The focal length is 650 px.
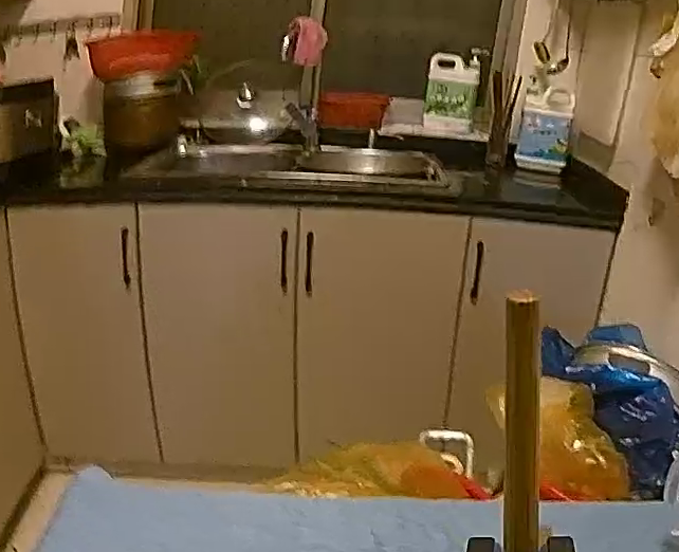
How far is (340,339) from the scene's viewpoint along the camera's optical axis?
1491mm

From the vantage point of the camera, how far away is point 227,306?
1474 millimetres

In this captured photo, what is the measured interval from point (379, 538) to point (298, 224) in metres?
0.965

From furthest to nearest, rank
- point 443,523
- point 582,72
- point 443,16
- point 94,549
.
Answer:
1. point 443,16
2. point 582,72
3. point 443,523
4. point 94,549

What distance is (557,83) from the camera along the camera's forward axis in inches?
66.27

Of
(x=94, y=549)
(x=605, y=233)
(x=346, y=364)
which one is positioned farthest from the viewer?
(x=346, y=364)

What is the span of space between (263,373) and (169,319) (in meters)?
0.259

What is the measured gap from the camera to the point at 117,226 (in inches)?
55.93

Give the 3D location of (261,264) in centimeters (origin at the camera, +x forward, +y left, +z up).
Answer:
(143.7, 17.3, 2.7)

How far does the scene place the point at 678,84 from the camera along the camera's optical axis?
0.963m

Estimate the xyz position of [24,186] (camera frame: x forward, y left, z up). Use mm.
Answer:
(1420, 761, 235)

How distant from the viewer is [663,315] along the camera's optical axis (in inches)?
43.66

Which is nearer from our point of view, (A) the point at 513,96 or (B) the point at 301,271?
(B) the point at 301,271

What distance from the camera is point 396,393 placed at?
5.034 feet

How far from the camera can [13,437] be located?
57.62 inches

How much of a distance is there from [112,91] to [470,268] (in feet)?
3.489

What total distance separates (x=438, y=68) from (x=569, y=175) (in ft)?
1.624

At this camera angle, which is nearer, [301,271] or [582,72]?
[301,271]

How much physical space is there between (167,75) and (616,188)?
1.172m

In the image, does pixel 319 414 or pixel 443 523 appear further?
pixel 319 414

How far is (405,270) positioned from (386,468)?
591 mm

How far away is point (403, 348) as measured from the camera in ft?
4.888

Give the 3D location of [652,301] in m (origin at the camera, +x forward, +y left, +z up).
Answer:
(1.173, -0.608, -0.040)
